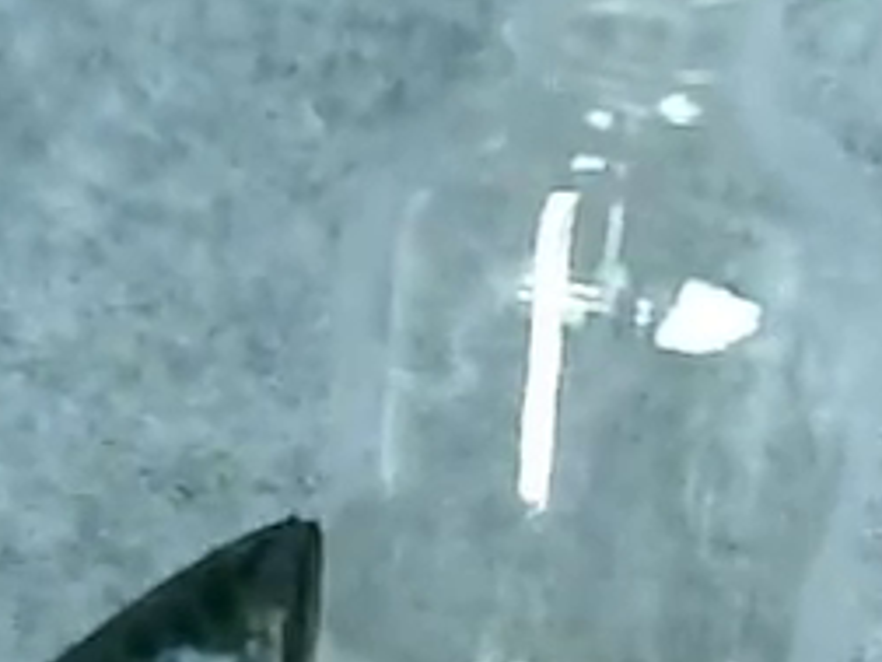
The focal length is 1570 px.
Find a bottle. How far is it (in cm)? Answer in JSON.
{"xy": [621, 278], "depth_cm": 13.6}
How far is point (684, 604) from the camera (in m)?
0.14
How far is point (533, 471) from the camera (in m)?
0.14
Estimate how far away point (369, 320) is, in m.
0.14
